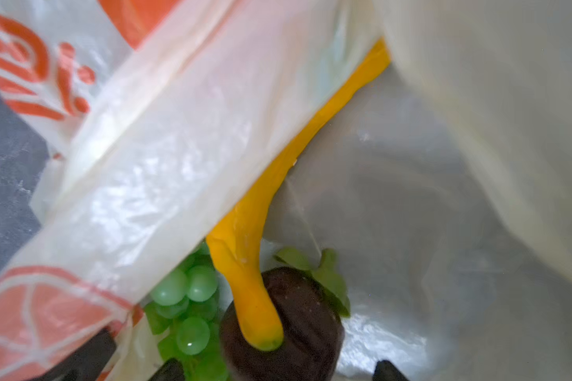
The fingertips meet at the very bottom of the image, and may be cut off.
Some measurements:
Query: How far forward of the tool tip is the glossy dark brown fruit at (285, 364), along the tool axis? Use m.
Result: ~0.011 m
